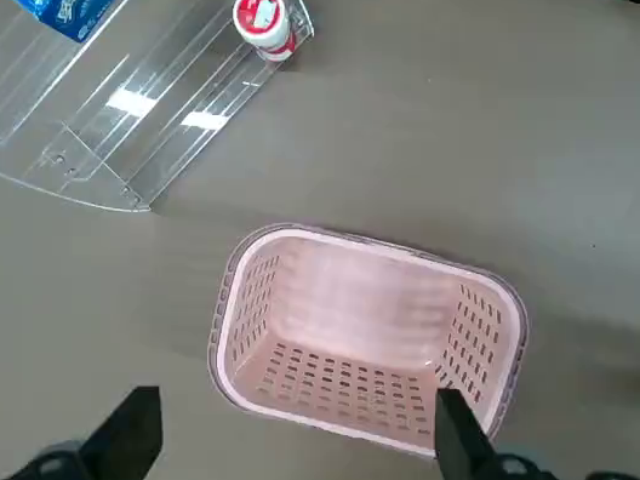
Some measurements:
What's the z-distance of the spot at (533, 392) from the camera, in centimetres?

63.2 cm

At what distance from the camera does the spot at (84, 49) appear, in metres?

0.599 m

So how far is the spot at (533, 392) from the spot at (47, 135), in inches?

29.0 in

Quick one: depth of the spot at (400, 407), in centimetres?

53.9 cm

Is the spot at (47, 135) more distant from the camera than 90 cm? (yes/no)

no

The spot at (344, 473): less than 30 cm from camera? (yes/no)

no

